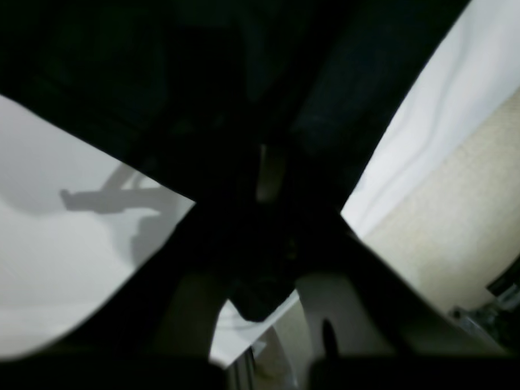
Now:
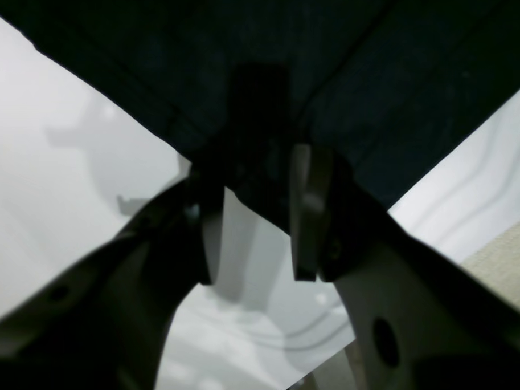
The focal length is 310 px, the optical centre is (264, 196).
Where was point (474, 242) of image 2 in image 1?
[406, 183]
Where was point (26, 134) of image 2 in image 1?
out of view
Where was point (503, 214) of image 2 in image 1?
[432, 150]
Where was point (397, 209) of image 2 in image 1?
hidden
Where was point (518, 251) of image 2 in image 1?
[456, 195]
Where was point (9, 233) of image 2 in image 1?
out of view
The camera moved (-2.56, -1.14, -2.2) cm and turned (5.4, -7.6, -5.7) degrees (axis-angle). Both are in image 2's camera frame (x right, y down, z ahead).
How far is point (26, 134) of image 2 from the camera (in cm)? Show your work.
Same point in image 1: out of view, so can't triangulate
Estimated depth ≈ 18.4 cm
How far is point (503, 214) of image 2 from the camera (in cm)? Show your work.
Same point in image 1: (432, 150)
Lens distortion: small
Without the rotation = (432, 150) rotated by (-5.4, 7.6, 5.7) degrees = (491, 197)
Parallax in y = 197 − 214 = -17 px
Pixels from centre = 197 − 196 = 1 px
Depth = (focal length × move down − pixels from centre × move ahead) / parallax = (310 × (-1.14) − 1 × (-2.2)) / (-17) = (-353.4 − (-2.2)) / (-17) = -351.2 / (-17) = 20.7 cm
